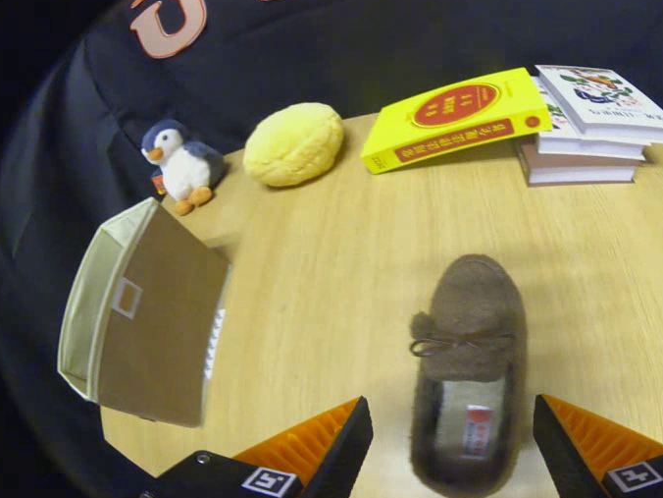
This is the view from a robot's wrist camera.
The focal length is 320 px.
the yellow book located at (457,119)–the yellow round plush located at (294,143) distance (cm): 23.3
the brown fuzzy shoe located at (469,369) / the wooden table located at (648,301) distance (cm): 21.3
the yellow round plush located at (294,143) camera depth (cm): 45.8
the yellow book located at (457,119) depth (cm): 37.0
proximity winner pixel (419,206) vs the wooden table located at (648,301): wooden table located at (648,301)
